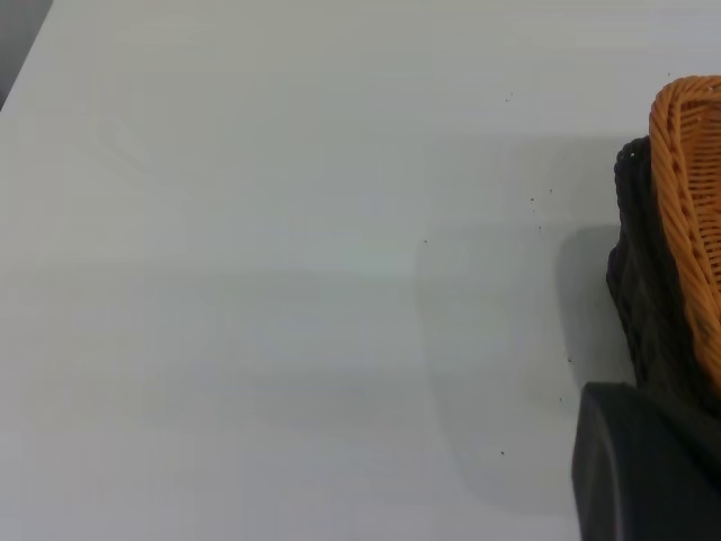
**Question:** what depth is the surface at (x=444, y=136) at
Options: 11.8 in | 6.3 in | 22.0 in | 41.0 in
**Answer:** 22.0 in

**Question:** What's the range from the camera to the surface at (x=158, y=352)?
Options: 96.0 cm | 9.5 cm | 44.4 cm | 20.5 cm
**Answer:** 44.4 cm

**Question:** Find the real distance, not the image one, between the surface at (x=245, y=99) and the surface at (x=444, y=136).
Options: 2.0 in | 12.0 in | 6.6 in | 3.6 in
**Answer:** 6.6 in

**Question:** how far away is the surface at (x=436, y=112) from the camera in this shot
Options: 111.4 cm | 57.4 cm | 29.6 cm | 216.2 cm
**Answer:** 57.4 cm

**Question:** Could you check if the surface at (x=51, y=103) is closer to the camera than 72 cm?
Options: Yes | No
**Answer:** Yes

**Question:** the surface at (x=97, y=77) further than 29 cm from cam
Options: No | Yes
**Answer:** Yes

